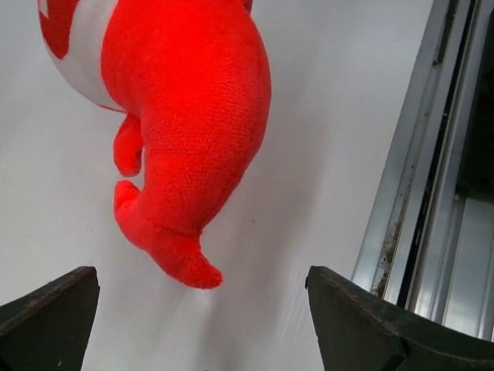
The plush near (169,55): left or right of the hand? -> left
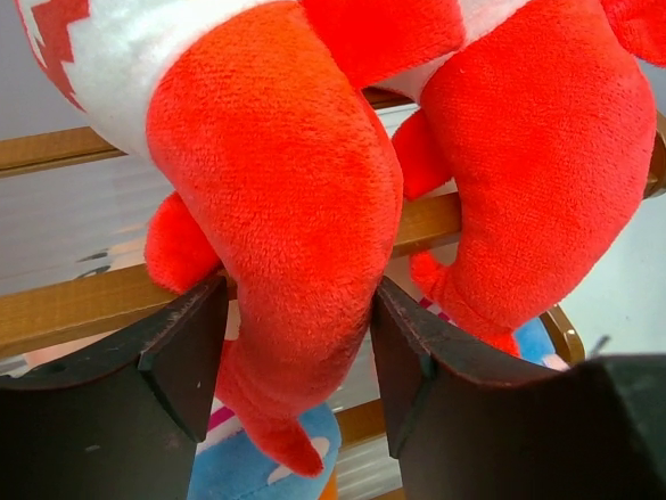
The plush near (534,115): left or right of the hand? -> right
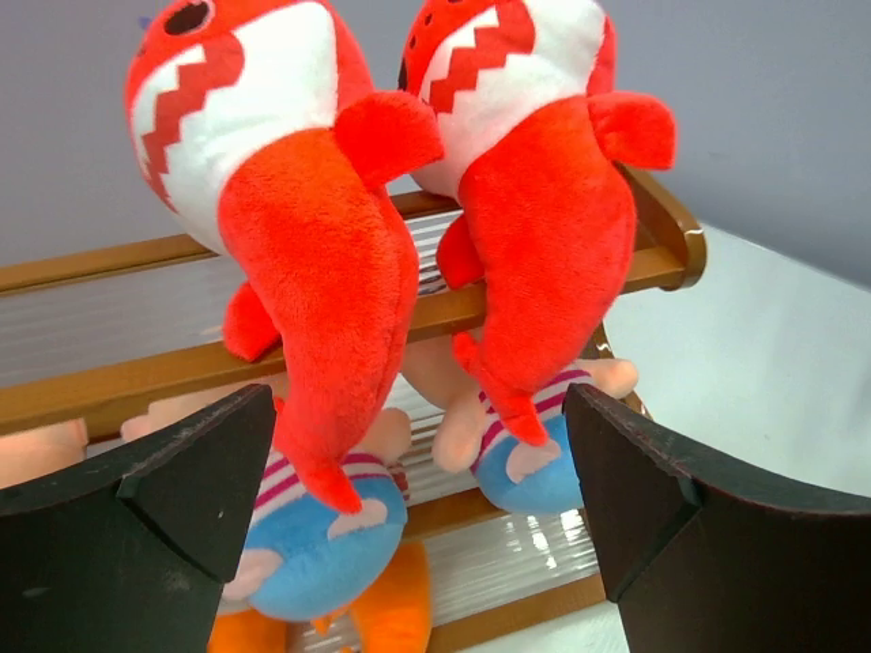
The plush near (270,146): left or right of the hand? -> left
